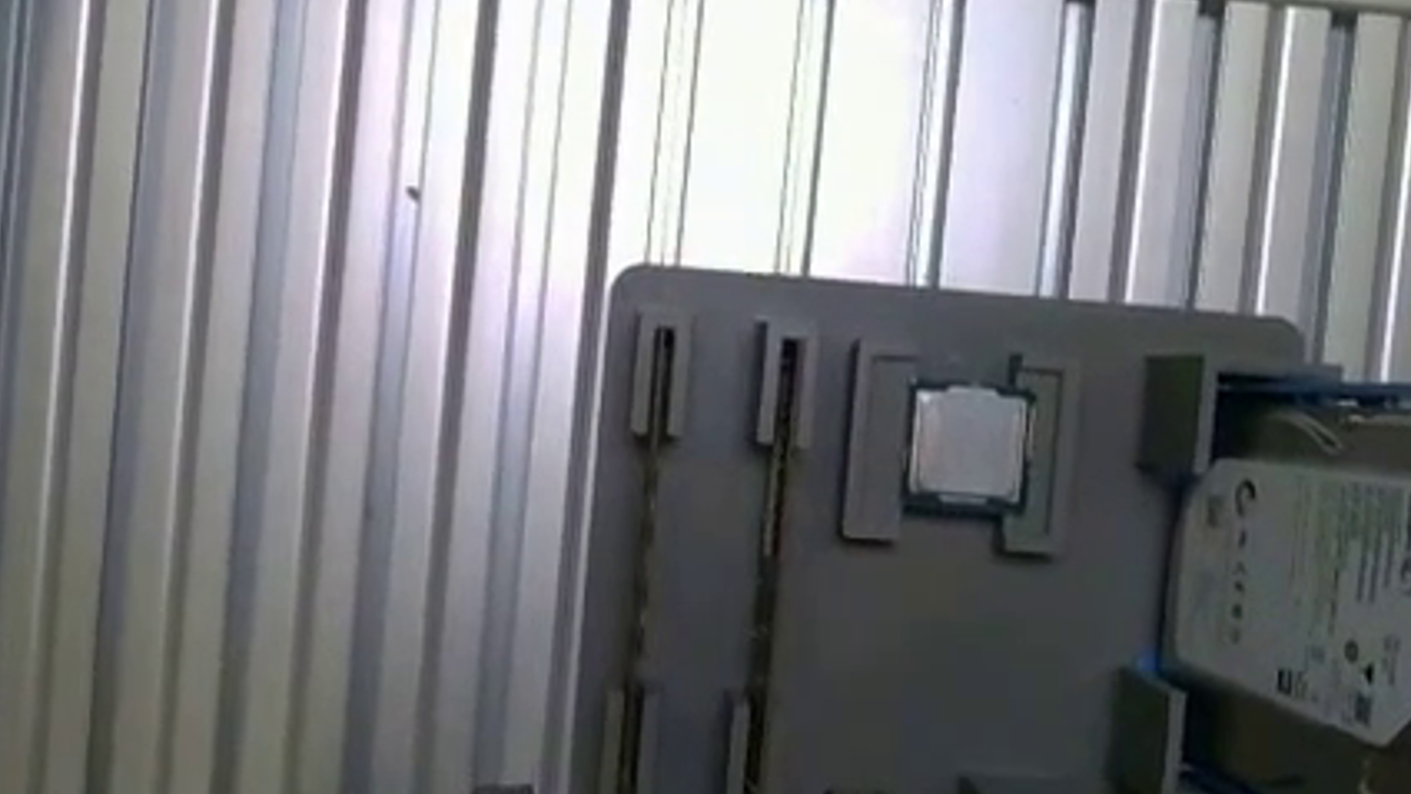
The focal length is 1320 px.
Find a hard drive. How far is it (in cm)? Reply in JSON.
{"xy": [1346, 602], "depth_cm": 29.8}
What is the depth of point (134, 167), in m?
0.398
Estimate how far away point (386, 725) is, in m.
0.400
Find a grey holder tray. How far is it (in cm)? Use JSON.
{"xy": [984, 689], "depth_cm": 39.0}
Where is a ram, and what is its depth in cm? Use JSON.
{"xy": [771, 606], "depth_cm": 38.7}
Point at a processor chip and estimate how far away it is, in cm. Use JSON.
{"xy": [971, 446], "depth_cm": 37.8}
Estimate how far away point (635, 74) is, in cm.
39.6
